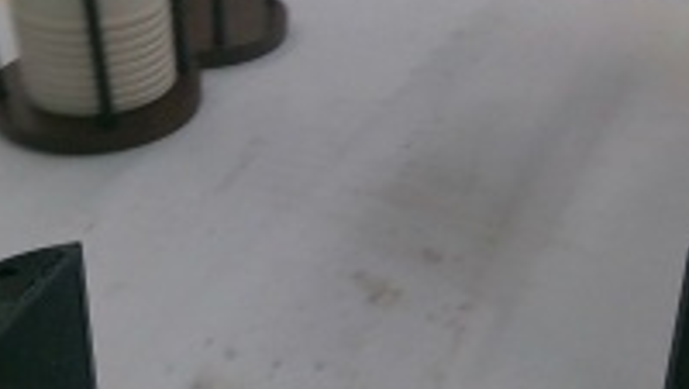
Is the point at x=201, y=142 located more distant from the camera compared to the point at x=656, y=67? Return a boolean.

False

Is the point at x=215, y=187 set back farther from the camera than the point at x=146, y=297? Return a boolean.

True

Could you check if the point at x=263, y=170 is closer to the camera than 200 mm? Return a boolean.

False

Is the gap between the camera and the point at x=666, y=314 smaller than 550 mm? Return a boolean.

True

